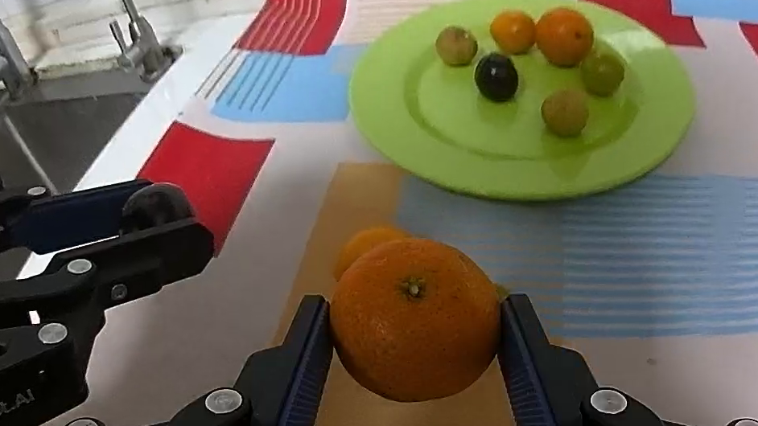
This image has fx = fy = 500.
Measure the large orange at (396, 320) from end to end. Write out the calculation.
Physical size ≈ 3.6 cm
Edges: (331, 320), (499, 320)
Size in pixels = 499 - 331 = 168 px
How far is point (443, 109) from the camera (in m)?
0.304
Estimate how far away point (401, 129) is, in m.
0.280
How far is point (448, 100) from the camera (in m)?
0.311
